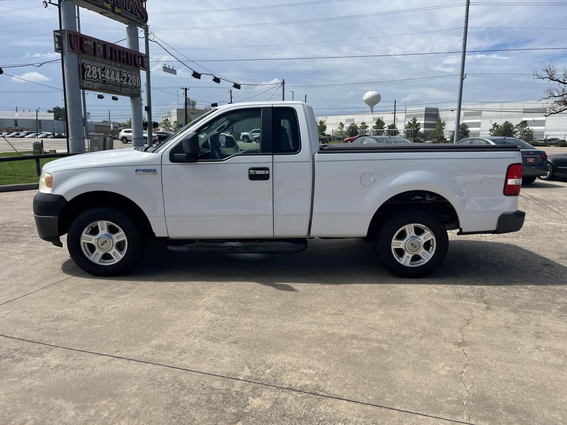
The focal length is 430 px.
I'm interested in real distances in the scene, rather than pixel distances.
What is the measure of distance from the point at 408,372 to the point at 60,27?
1968cm

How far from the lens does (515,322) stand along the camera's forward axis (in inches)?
155

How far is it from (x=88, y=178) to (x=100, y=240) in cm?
73

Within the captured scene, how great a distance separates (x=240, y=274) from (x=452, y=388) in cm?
293

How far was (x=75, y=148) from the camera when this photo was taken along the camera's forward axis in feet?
58.7

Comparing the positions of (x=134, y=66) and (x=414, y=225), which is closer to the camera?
(x=414, y=225)

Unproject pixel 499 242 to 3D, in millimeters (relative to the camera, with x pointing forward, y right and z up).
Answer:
(6887, 3452, -481)

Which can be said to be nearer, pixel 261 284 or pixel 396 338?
pixel 396 338

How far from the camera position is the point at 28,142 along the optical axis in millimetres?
52250

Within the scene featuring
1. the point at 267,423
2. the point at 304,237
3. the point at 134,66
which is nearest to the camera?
the point at 267,423

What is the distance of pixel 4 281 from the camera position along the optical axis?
4.99 metres

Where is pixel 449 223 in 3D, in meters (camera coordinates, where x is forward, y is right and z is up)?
(5.38, 2.06, -0.13)

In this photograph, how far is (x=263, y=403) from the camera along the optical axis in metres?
2.76

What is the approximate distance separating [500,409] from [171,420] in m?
2.04

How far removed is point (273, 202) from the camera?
4.89 meters

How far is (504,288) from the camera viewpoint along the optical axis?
4.81 meters

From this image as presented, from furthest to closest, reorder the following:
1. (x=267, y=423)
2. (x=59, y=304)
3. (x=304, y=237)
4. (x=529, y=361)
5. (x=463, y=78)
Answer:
(x=463, y=78) > (x=304, y=237) > (x=59, y=304) > (x=529, y=361) > (x=267, y=423)

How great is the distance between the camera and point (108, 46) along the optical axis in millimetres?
19859

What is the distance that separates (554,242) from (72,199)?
7.01 m

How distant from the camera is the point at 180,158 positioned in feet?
15.6

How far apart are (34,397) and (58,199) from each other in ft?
8.77

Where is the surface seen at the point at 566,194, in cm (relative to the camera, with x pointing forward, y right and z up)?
(1207, 790, 51)

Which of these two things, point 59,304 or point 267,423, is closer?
point 267,423
